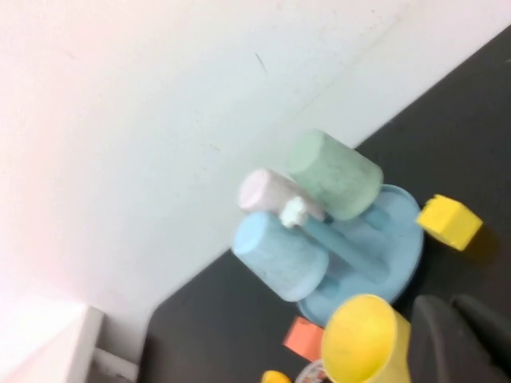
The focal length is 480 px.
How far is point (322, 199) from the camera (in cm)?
50.3
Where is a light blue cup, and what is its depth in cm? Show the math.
Location: (288, 259)
Edge pixels: (239, 227), (318, 283)
Span in the image = sqrt((318 - 239)^2 + (283 - 227)^2) = 97 px
Physical span ≈ 10.0 cm
Distance from the camera = focal length * physical span / span in the image = 480 * 10.0 / 97 = 49.5 cm
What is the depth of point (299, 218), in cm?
44.5
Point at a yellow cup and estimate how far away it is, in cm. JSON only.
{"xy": [366, 337], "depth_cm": 41.2}
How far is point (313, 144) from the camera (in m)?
0.483
